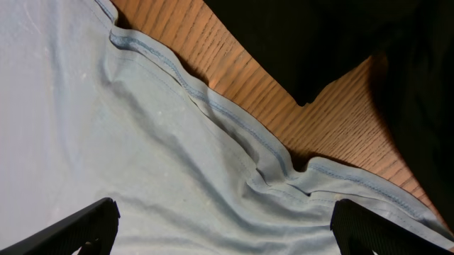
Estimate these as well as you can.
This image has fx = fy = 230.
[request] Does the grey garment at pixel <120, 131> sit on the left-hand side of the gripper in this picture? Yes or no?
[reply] Yes
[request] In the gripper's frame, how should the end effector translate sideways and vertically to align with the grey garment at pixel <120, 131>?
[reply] 0.110m to the left; 0.033m down
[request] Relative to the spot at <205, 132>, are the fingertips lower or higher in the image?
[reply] Lower
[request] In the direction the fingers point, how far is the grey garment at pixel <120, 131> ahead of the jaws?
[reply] About 0.144m
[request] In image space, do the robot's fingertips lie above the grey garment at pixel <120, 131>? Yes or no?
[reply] No
